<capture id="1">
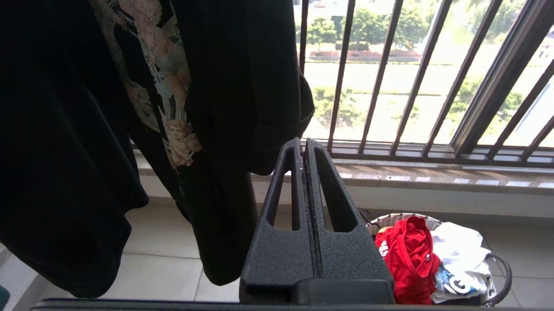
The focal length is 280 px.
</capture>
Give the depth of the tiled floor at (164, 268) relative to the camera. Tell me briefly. Maybe 121.4 cm.
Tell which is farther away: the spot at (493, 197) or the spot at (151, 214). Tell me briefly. The spot at (151, 214), by depth.
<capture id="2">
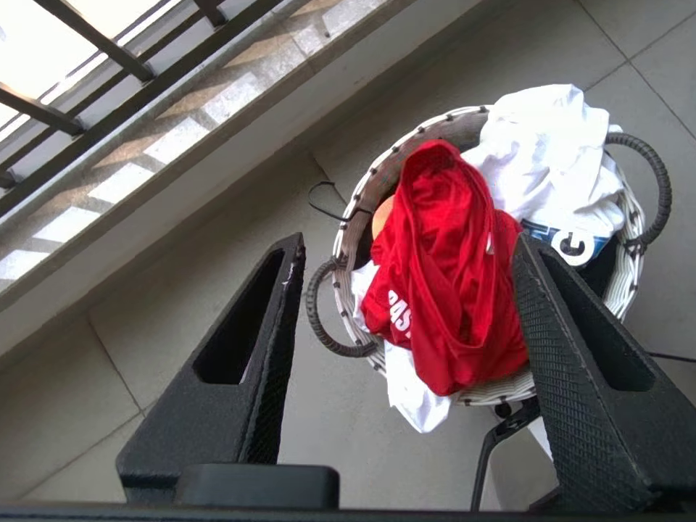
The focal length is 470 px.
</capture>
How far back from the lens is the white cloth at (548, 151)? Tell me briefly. Approximately 56.2 cm.
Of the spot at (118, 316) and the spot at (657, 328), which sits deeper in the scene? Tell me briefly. Probably the spot at (118, 316).
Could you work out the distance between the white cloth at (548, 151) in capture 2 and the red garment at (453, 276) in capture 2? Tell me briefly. The distance is about 20.1 cm.
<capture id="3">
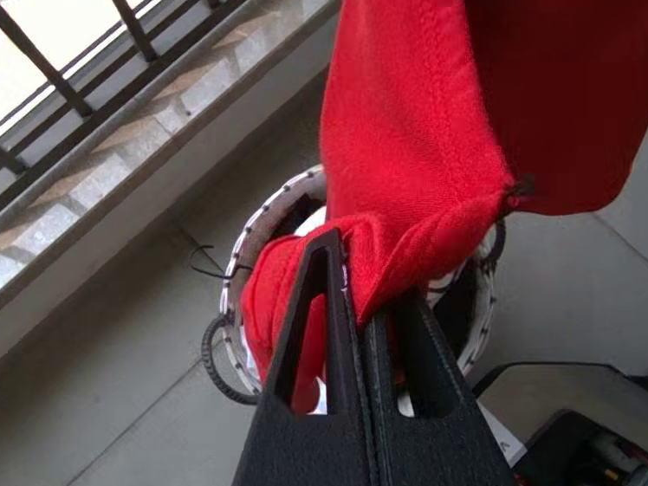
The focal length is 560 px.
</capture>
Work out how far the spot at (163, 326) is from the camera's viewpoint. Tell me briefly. That's 113.4 cm.
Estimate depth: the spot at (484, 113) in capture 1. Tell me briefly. I'd say 102.7 cm.
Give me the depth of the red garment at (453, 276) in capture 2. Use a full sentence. The camera is 51.1 cm from the red garment at (453, 276) in capture 2.
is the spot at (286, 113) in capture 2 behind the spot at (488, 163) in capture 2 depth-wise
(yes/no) yes
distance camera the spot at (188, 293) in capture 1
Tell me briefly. Around 113.0 cm.
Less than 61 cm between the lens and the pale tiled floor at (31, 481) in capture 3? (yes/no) no
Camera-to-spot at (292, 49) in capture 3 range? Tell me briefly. It's about 99.1 cm away.
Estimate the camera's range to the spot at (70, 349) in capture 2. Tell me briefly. It's about 110.5 cm away.
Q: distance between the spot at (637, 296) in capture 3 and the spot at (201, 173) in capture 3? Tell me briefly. Around 87.7 cm, point to point.
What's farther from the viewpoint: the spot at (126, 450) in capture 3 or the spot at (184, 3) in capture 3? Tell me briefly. It's the spot at (126, 450) in capture 3.
